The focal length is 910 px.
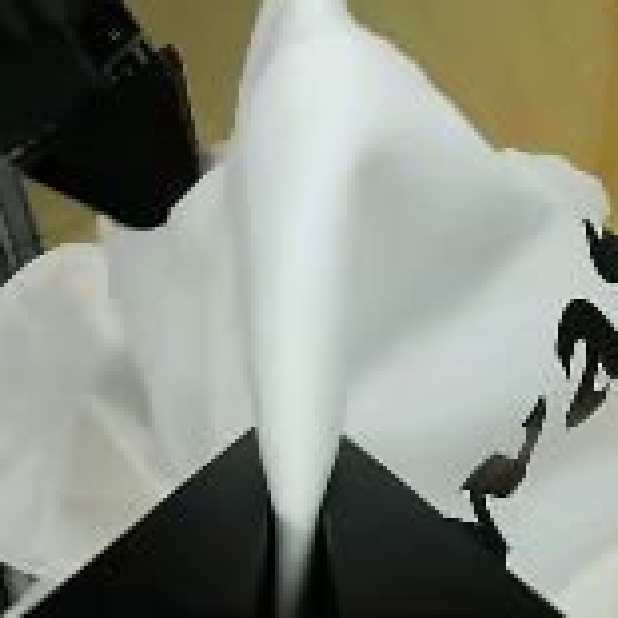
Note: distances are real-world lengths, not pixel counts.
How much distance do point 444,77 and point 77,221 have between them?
0.28 metres

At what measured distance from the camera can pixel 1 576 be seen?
1.502 feet

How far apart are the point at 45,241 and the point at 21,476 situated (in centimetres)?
18.2

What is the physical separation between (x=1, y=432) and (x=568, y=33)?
47.7 cm

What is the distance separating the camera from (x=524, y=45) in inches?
26.46

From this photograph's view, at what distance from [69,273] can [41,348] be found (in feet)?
0.17

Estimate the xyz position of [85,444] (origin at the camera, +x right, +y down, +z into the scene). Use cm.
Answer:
(-11.5, 7.0, 46.5)

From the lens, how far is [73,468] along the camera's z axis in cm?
45.8

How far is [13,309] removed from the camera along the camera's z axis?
554 millimetres

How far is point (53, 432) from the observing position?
18.74 inches

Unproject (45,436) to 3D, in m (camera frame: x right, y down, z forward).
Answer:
(-0.139, 0.067, 0.477)

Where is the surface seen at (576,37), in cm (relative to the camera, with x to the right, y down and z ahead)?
(19.1, -19.4, 66.9)

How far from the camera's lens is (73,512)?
0.45m

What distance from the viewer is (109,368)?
49.9 centimetres

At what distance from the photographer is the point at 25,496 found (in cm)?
45.7

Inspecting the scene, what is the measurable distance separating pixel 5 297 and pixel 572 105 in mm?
394

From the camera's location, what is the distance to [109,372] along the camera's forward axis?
497mm
